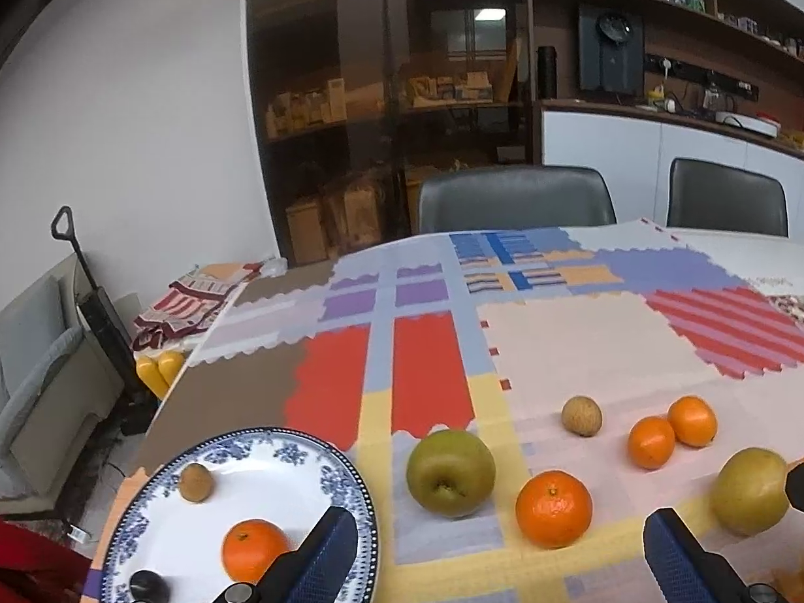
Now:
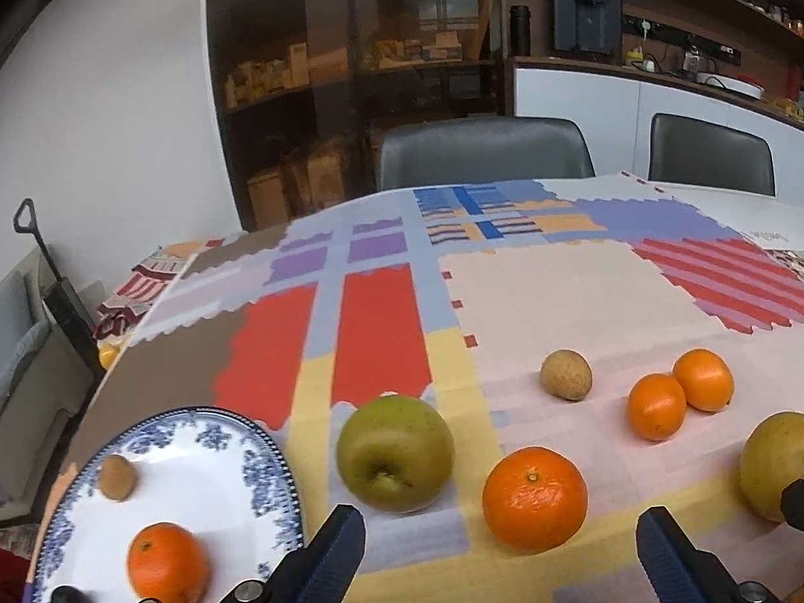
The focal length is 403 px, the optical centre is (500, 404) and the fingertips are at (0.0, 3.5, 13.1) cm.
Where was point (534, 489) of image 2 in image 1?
[554, 500]
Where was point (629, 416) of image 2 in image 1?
[629, 449]
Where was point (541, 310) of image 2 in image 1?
[563, 359]
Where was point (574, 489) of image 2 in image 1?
[583, 501]
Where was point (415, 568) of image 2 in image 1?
[463, 557]
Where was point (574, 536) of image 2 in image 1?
[582, 536]
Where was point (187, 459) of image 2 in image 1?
[266, 471]
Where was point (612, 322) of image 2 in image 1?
[622, 369]
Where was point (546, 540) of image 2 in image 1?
[562, 538]
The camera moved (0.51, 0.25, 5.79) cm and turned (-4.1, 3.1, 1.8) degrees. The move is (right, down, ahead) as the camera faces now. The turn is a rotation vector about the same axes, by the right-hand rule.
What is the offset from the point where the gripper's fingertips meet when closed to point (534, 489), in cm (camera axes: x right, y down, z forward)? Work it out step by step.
Same point in image 1: (554, 500)
Lens distortion: small
With the camera's turn undone = (554, 500) rotated by (4.1, -3.1, -1.8) degrees = (534, 468)
Disparity in y = 468 - 489 = -21 px
Pixels from centre = 468 - 404 = 64 px
Depth = (focal length * move down - pixels from centre * move ahead) / disparity = (403 * 0.25 - 64 * 5.79) / (-21) = (100.75 - 370.56) / (-21) = -269.81 / (-21) = 12.8 cm
Right of the camera = (x - centre x) * depth / focal length = (534 - 500) * 12.8 / 403 = 1.1 cm
Down from the camera = (y - centre y) * depth / focal length = (489 - 404) * 12.8 / 403 = 2.7 cm
From the fingertips = (right, down, depth) - fingertips = (1.1, 2.7, 12.8) - (0.0, 3.5, 13.1) = (1.1, -0.8, -0.3) cm
Would closing now pinch that exact spot? yes
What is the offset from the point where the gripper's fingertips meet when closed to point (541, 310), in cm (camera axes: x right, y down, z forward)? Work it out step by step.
Same point in image 1: (563, 359)
Lens distortion: too large to triangulate
Estimated depth ~ 27.8 cm
Right of the camera = (x - centre x) * depth / focal length = (541 - 500) * 27.8 / 403 = 2.8 cm
Down from the camera = (y - centre y) * depth / focal length = (310 - 404) * 27.8 / 403 = -6.5 cm
From the fingertips = (right, down, depth) - fingertips = (2.8, -6.5, 27.8) - (0.0, 3.5, 13.1) = (2.8, -10.0, 14.7) cm
Would closing now pinch that exact spot? no
